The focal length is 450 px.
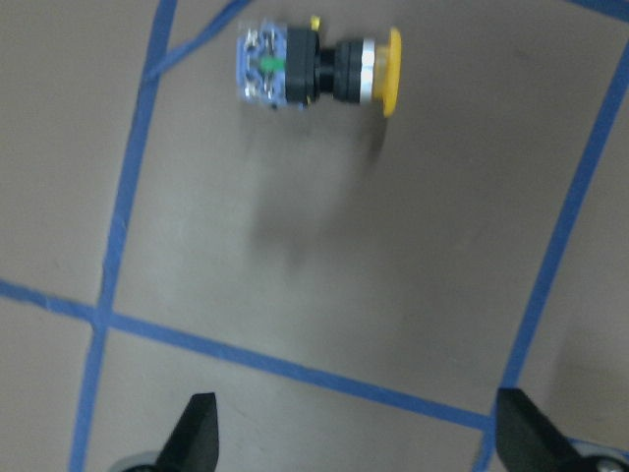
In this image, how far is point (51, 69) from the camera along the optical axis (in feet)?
0.797

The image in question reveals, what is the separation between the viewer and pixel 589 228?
253 mm

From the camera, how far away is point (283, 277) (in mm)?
261

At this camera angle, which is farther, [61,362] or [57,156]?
[61,362]

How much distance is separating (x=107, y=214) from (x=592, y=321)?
284 mm

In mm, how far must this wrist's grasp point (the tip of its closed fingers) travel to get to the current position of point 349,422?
127

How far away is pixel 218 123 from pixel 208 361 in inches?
5.44

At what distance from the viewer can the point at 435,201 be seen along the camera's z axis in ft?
0.827

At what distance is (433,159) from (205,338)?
166 mm

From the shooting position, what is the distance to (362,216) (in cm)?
25.4

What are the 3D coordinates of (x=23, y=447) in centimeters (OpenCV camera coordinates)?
(-18.5, 13.3, 28.2)

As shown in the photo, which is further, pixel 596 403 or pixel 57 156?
pixel 596 403

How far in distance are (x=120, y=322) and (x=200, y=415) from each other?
6.35 inches

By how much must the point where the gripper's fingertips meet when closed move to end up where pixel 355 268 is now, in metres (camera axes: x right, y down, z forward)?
(0.009, -0.039, 0.099)

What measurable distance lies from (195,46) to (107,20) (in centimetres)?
4.8

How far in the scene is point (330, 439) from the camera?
277mm

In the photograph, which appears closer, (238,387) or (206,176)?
(206,176)

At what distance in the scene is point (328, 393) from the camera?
0.895ft

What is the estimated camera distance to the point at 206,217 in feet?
0.839

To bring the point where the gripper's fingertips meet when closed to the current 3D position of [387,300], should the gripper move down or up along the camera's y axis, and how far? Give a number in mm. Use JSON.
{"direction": "up", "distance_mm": 21}

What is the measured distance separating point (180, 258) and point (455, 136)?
0.168 meters

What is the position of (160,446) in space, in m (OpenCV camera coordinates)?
(-0.098, 0.131, 0.281)

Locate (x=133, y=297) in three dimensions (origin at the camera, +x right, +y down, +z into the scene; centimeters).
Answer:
(-10.8, 3.6, 26.4)

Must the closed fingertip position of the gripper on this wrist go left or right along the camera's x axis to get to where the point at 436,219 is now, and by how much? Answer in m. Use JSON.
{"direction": "right", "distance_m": 0.054}

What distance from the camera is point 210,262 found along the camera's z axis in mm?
260
